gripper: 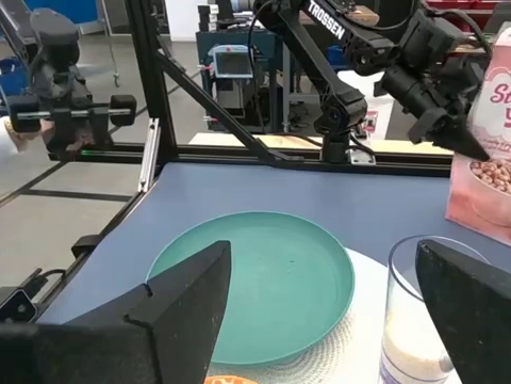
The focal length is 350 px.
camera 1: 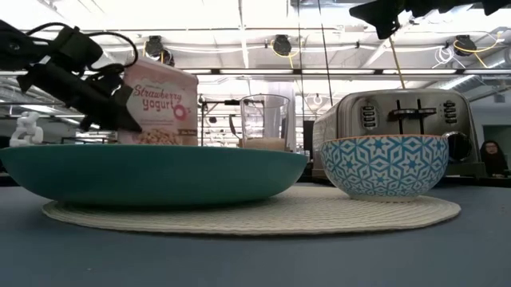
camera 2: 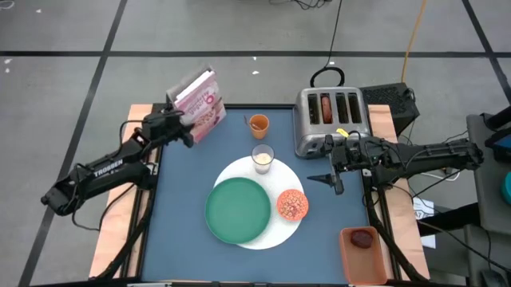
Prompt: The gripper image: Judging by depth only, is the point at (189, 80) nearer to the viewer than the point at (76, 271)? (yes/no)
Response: no

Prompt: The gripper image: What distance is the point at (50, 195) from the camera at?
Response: about 239.7 centimeters

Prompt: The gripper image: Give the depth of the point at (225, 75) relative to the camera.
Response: about 263.4 centimeters

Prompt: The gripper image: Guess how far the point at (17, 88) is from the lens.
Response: about 345.0 centimeters

